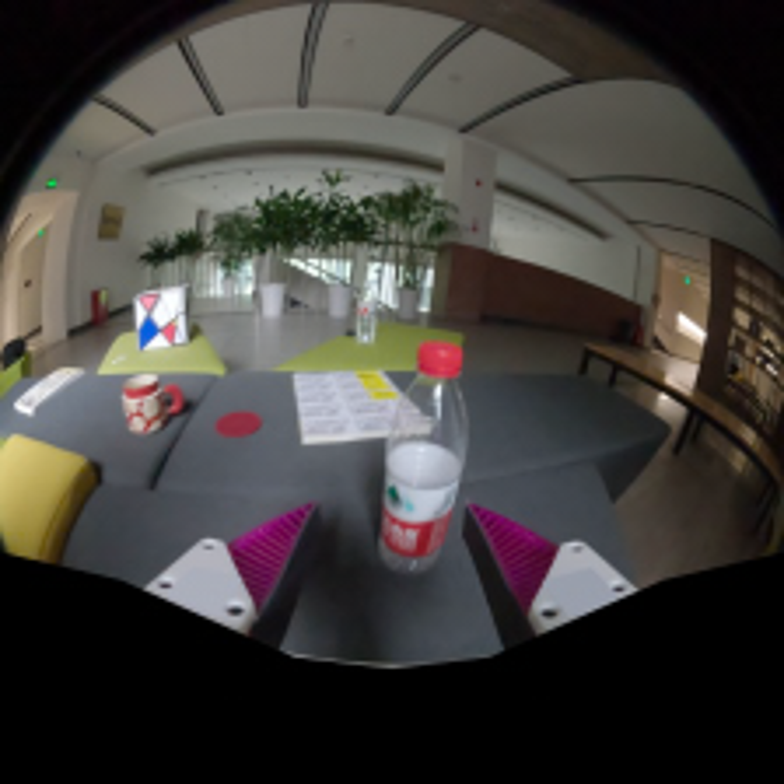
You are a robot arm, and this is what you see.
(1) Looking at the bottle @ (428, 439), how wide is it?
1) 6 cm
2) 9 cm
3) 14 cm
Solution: 1)
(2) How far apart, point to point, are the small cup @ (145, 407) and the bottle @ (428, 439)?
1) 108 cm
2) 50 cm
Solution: 2)
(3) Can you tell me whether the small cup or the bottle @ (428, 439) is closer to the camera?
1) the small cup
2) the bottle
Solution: 2)
